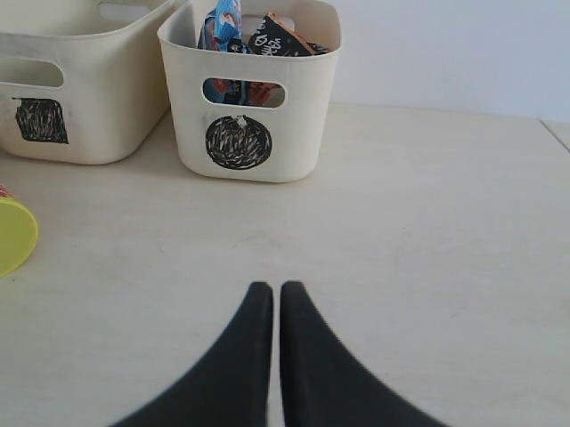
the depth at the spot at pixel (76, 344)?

approx. 0.305 metres

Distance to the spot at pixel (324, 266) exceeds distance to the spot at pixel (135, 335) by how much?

approx. 0.066 metres

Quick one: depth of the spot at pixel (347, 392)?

approx. 0.068 metres

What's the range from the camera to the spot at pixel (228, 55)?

approx. 0.381 metres

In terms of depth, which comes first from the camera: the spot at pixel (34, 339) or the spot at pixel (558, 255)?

the spot at pixel (34, 339)

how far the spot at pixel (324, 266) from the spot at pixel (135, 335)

approx. 0.160 metres

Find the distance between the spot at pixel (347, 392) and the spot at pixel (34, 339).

approx. 0.308 metres

